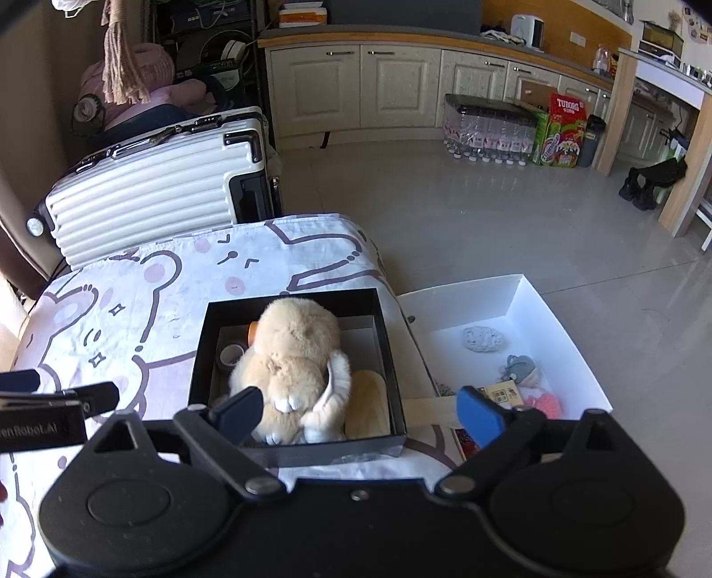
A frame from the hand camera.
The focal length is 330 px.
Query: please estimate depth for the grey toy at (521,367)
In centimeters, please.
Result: 52.5 cm.
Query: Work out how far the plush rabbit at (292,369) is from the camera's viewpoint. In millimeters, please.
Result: 283 mm.
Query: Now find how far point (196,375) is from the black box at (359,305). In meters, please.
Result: 0.197 m.
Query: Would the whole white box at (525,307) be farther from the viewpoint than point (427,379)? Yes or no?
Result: Yes.
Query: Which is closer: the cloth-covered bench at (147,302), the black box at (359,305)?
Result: The black box.
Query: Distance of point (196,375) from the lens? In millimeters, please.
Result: 292 mm.
